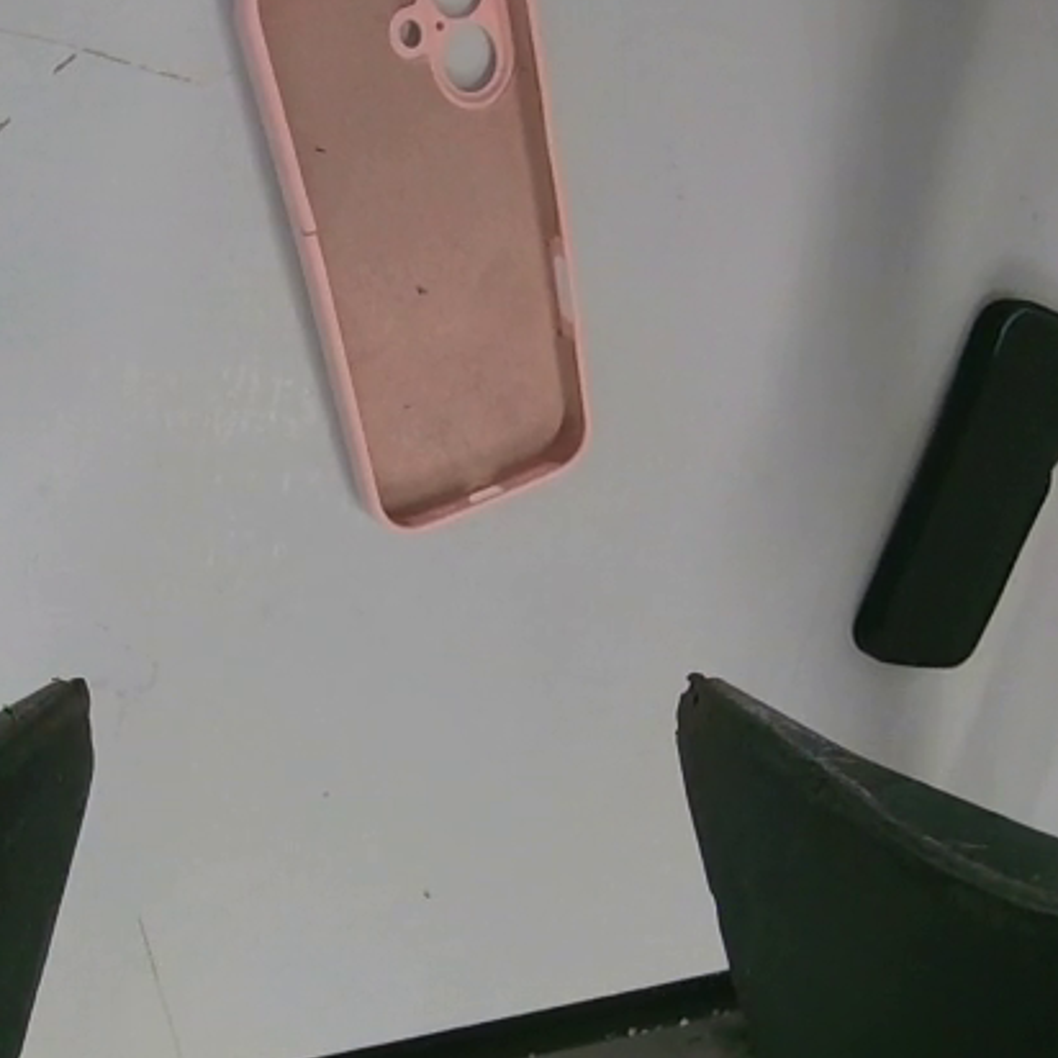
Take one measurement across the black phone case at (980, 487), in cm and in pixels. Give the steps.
Physical size ~ 14.9 cm
Edge pixels: (910, 663), (1052, 311)
Size in the image = sqrt((1052 - 910)**2 + (663 - 311)**2) = 380 px
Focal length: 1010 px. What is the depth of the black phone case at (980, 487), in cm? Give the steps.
Depth = focal length * physical size / size in the image = 1010 * 14.9 / 380 = 39.6 cm
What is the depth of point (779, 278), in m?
0.332
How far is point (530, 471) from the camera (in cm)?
31.1
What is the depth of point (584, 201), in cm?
29.1
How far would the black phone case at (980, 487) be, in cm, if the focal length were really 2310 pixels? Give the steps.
Depth = focal length * physical size / size in the image = 2310 * 14.9 / 380 = 90.6 cm
